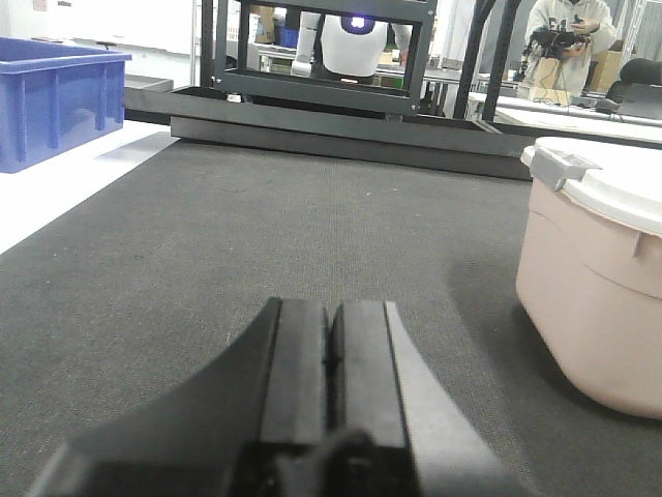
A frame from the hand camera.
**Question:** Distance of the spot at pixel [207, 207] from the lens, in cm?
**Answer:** 65.1 centimetres

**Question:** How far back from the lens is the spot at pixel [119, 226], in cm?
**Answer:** 56.4 centimetres

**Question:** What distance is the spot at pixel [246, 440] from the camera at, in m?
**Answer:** 0.065 metres

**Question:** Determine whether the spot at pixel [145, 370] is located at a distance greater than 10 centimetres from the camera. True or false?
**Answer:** true

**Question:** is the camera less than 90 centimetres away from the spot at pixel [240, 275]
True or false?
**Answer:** true

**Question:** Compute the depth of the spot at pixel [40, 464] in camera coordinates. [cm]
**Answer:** 26.1 centimetres

